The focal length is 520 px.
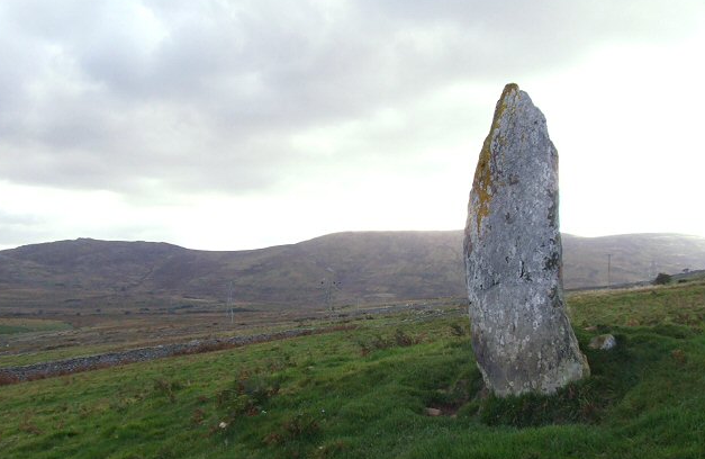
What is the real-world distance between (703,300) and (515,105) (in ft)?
80.6

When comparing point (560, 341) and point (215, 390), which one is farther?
point (215, 390)

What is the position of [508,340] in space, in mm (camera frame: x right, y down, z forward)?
(3732, 2639, 12201)

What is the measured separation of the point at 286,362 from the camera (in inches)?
1060

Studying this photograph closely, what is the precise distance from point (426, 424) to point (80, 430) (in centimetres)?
1275

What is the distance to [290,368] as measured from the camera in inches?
902

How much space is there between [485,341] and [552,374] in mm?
1824

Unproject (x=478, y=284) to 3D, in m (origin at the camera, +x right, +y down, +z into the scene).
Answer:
(3.28, 1.42, 13.34)

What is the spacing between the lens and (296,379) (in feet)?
60.7

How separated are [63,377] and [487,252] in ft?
122

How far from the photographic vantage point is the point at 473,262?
1364cm

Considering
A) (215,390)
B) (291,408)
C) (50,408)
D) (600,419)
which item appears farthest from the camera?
(50,408)

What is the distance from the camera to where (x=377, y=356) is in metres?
22.2

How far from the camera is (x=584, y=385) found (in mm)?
11184

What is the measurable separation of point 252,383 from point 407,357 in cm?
556

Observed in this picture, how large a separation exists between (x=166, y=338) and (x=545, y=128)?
71443mm

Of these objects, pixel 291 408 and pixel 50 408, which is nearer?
pixel 291 408

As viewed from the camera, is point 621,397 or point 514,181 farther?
point 514,181

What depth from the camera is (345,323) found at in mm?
63562

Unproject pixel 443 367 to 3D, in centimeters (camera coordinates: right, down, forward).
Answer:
(277, 417, 1561)

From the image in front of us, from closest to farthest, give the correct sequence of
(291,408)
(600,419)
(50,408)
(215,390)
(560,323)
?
(600,419), (560,323), (291,408), (215,390), (50,408)

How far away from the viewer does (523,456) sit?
337 inches

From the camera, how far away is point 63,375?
41.4 m
